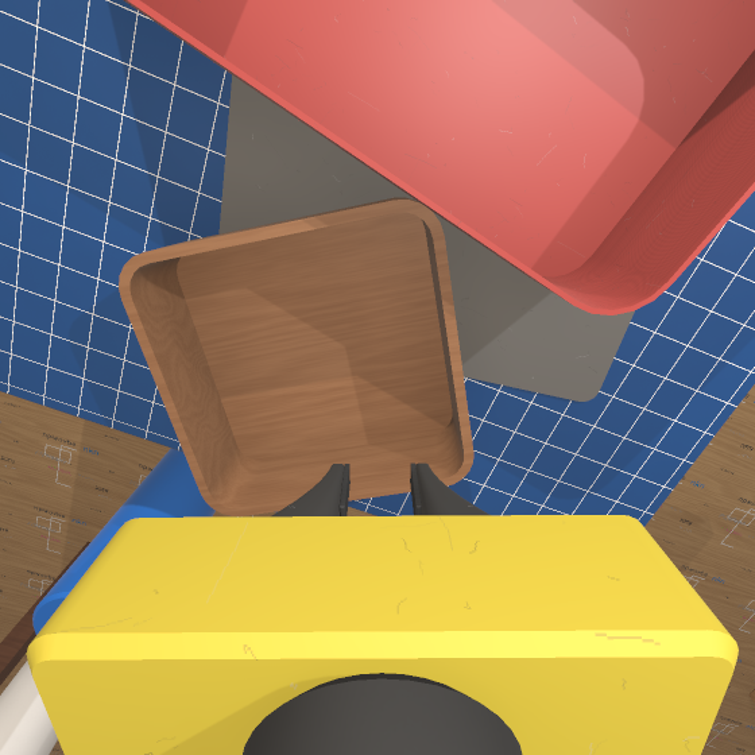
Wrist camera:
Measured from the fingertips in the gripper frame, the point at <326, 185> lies 1 in to the left, 3 in up and 6 in forward.
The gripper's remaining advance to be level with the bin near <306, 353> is 6 in.
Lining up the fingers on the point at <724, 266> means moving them 8 in to the right and 2 in up.
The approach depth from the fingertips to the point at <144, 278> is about 5 in.
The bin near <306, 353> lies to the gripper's left.
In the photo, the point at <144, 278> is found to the left of the gripper.
